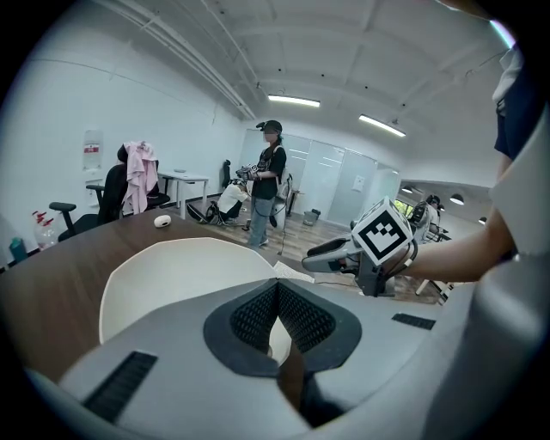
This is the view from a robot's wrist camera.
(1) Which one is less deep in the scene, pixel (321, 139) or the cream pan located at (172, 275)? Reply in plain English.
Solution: From the camera's viewpoint, the closer of pixel (321, 139) and the cream pan located at (172, 275) is the cream pan located at (172, 275).
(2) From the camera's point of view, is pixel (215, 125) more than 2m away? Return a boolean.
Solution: True
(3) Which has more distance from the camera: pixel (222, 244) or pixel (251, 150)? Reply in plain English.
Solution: In terms of distance to the camera, between pixel (251, 150) and pixel (222, 244) the larger belongs to pixel (251, 150).
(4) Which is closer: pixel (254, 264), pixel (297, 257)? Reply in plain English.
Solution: Of pixel (254, 264) and pixel (297, 257), the shallower in depth is pixel (254, 264).
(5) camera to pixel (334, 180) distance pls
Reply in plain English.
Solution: Measured from the camera, pixel (334, 180) is 4.18m away.
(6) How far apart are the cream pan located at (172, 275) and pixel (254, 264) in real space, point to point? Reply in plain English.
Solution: The Euclidean distance from the cream pan located at (172, 275) to pixel (254, 264) measures 0.19m.
